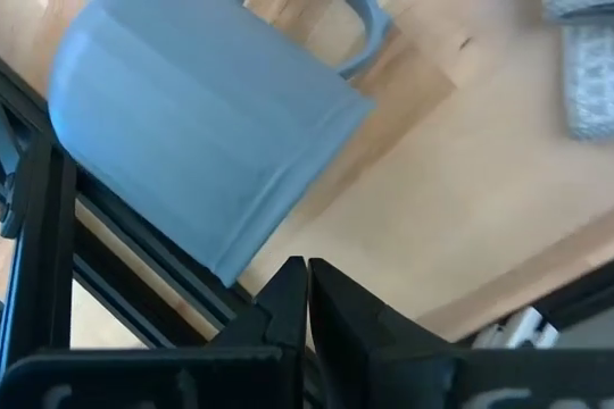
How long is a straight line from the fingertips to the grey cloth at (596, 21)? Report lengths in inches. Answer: 4.7 in
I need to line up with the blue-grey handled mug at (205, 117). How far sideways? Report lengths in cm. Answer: 2.9 cm to the left
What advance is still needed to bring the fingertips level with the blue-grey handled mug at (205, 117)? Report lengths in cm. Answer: 0.6 cm
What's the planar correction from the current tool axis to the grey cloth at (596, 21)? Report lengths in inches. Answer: 3.6 in to the right and 2.8 in up
